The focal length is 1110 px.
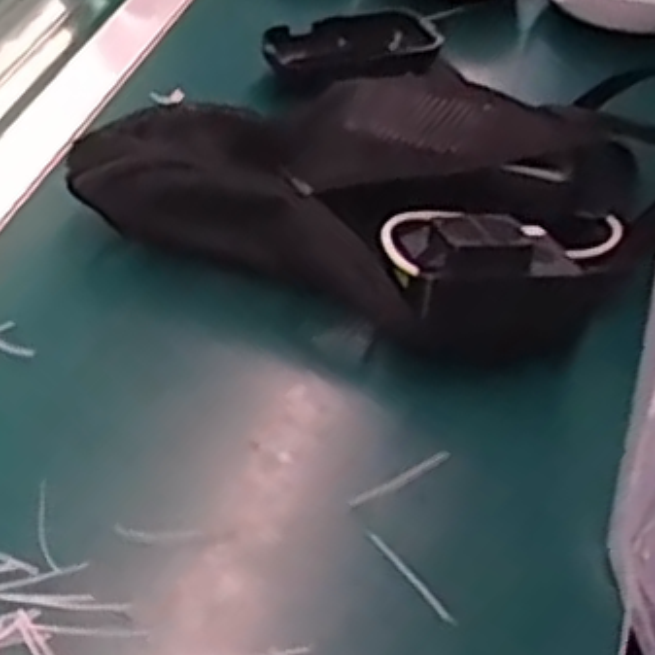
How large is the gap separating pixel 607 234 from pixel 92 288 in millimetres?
280

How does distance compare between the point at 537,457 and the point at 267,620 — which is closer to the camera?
the point at 267,620

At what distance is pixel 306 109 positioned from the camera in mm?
661

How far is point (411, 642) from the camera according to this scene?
43.9 cm

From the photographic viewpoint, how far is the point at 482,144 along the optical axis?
61.3cm

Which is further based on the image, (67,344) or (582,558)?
(67,344)

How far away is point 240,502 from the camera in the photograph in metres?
0.472

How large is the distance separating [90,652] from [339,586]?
10.4cm

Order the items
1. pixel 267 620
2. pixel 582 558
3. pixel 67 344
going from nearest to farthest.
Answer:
1. pixel 267 620
2. pixel 582 558
3. pixel 67 344

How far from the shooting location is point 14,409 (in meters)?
0.499

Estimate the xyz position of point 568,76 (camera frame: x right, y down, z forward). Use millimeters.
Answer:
(171, -180, 861)

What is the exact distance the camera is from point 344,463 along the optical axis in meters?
0.495

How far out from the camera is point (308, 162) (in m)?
0.593

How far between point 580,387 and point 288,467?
14.7 cm

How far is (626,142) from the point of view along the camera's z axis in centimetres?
61.1

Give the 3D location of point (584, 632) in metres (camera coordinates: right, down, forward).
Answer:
(0.101, 0.123, 0.459)

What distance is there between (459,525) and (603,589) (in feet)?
0.208

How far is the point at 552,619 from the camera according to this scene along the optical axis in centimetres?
46.0

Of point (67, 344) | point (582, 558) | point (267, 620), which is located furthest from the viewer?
point (67, 344)

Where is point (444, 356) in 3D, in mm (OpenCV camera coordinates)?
(53, 14, 537)

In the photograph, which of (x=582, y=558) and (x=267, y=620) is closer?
(x=267, y=620)

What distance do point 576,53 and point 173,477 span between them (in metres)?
0.519

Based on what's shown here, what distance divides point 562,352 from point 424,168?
127 mm
